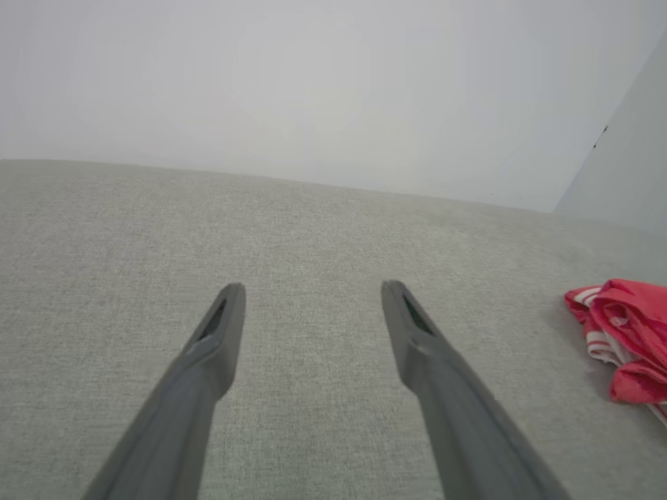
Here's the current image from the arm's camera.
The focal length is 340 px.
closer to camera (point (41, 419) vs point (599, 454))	Point (41, 419).
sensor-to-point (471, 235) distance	15in.
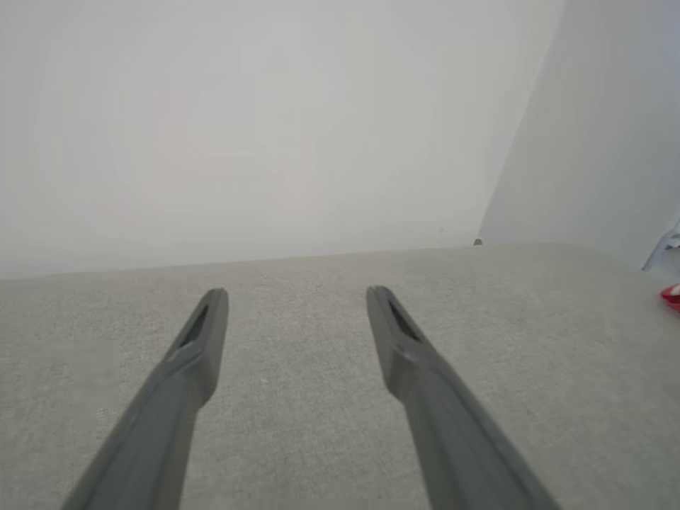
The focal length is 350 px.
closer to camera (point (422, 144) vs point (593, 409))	Point (593, 409).
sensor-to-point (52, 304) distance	10in.
